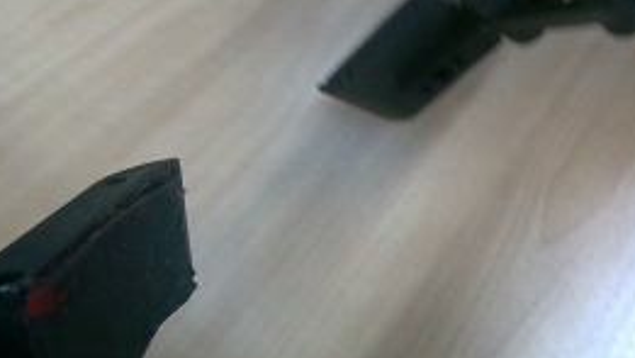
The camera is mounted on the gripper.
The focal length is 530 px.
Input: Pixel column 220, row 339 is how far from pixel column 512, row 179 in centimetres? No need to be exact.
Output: 12 cm
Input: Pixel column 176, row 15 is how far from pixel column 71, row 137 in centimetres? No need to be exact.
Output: 7 cm
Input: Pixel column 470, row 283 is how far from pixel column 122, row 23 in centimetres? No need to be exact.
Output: 19 cm
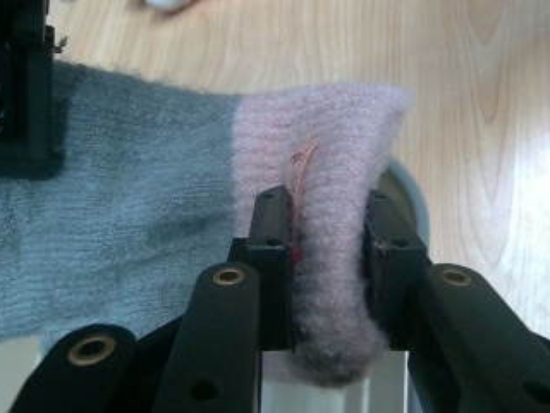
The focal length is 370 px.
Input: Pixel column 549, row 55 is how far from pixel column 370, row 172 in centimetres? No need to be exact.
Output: 21 cm
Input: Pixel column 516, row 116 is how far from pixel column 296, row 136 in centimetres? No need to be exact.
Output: 17 cm
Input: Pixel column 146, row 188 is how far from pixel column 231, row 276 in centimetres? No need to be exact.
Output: 7 cm
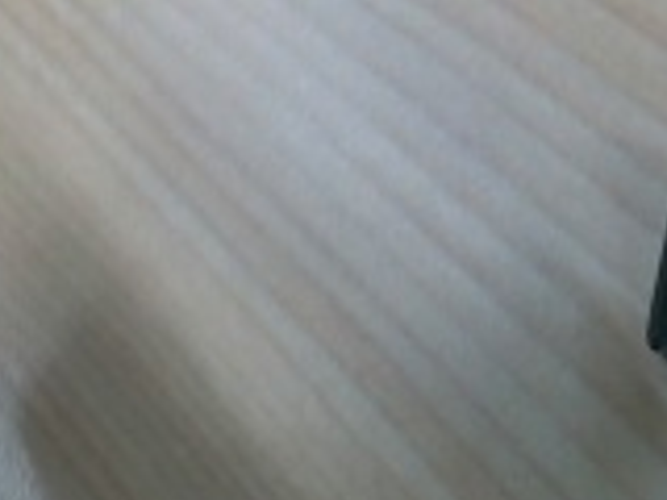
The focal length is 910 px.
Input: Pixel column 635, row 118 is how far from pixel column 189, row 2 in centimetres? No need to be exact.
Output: 6 cm
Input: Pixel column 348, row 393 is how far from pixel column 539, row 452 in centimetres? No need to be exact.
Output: 2 cm
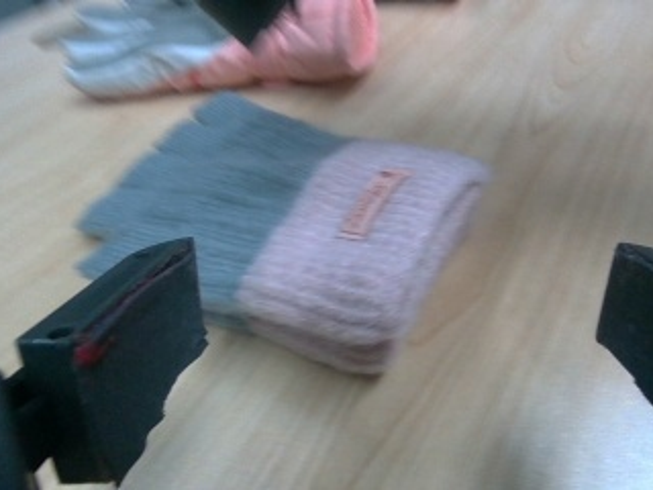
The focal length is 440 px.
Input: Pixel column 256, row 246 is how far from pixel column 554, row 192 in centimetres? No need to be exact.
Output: 12 cm
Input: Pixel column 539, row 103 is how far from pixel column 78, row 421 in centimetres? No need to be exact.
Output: 24 cm
